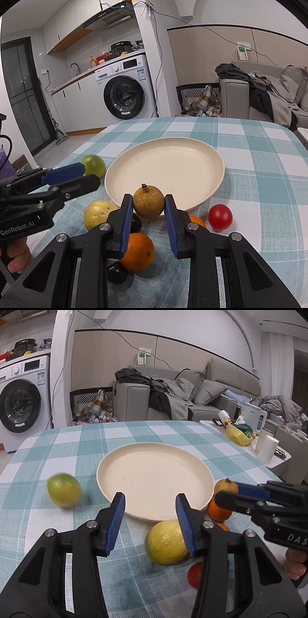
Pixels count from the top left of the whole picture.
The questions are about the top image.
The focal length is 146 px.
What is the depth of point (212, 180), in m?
0.204
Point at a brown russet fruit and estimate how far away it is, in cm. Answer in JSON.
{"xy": [148, 201], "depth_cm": 10.9}
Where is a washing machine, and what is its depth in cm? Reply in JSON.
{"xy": [126, 92], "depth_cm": 146.2}
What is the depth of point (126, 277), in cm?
11.3
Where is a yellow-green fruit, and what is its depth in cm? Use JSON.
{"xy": [98, 213], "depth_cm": 14.8}
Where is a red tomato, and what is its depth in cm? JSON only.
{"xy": [220, 217], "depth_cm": 13.6}
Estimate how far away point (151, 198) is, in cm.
11.0
